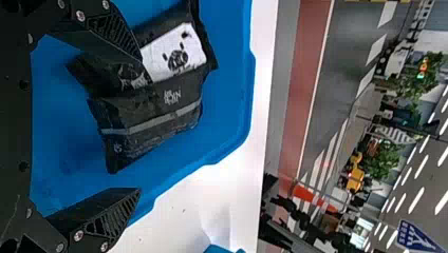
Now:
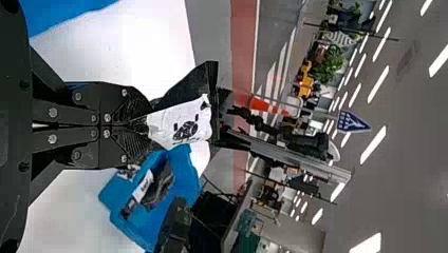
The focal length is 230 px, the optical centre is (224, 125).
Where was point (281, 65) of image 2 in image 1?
[330, 154]
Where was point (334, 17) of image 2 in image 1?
[389, 113]
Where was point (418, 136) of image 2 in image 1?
out of view
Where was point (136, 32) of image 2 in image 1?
hidden
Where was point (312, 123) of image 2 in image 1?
[360, 222]
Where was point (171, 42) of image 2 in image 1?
[248, 159]
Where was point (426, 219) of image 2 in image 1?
out of view
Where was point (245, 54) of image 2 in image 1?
[295, 140]
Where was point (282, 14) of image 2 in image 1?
[335, 106]
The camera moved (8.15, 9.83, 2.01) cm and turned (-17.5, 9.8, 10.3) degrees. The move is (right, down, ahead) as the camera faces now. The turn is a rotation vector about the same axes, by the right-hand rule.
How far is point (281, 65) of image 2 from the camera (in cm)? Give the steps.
Same point in image 1: (330, 154)
Lens distortion: small
Corrected for the turn = (330, 154) rotated by (17.5, -9.8, -10.3) degrees = (284, 68)
Shift in x = 284 - 281 = 3 px, too small to triangulate
Estimated depth ~ 612.0 cm
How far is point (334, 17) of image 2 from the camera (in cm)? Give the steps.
Same point in image 1: (389, 113)
Lens distortion: small
Corrected for the turn = (389, 113) rotated by (17.5, -9.8, -10.3) degrees = (335, 18)
Shift in x = 335 - 334 = 1 px, too small to triangulate
Estimated depth ~ 980.3 cm
